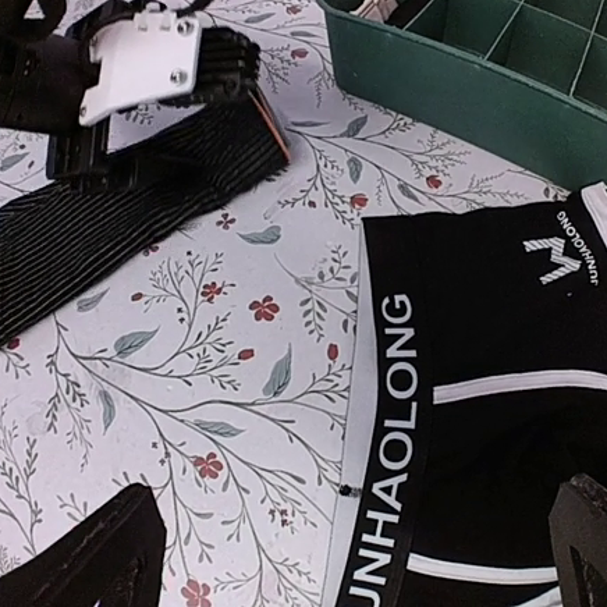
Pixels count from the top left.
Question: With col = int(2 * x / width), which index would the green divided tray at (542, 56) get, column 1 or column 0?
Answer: Column 1

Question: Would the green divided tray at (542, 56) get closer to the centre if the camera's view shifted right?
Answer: Yes

